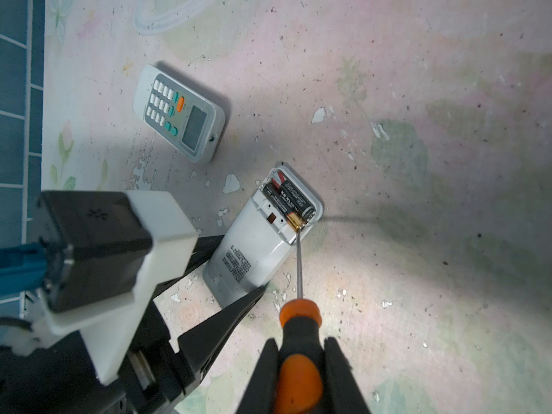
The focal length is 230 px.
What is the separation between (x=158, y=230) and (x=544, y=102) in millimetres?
199

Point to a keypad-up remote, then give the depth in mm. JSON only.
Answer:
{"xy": [178, 114], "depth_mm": 247}

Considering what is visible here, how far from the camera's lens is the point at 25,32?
51.5 centimetres

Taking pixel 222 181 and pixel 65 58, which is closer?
pixel 222 181

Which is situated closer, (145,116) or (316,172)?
(316,172)

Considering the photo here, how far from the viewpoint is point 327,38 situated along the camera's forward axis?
17.8 cm

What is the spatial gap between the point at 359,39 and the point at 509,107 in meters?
0.102

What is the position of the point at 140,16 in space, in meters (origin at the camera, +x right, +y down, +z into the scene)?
(-0.162, -0.217, 0.313)

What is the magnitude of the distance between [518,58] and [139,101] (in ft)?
1.087

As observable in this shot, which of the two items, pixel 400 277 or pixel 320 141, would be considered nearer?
pixel 400 277

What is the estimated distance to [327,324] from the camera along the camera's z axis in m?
0.174

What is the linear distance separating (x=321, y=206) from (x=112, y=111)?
1.090 feet

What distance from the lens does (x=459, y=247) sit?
12.9cm

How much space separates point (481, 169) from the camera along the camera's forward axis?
4.90 inches

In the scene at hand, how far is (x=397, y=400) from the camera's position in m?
0.146

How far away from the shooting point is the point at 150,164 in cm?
30.1

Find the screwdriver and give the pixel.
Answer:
(300, 313)

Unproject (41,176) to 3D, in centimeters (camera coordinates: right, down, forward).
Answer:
(-43.9, -5.2, 49.3)

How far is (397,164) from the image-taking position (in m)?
0.149
